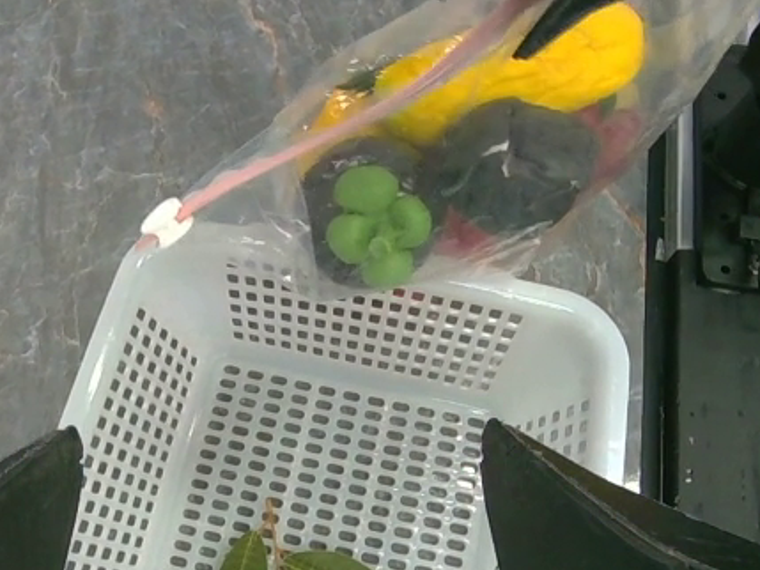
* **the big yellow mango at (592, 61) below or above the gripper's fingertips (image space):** above
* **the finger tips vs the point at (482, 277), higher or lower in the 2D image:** lower
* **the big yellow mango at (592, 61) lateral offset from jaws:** right: 12.3 centimeters
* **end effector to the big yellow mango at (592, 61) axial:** 18.4 centimeters
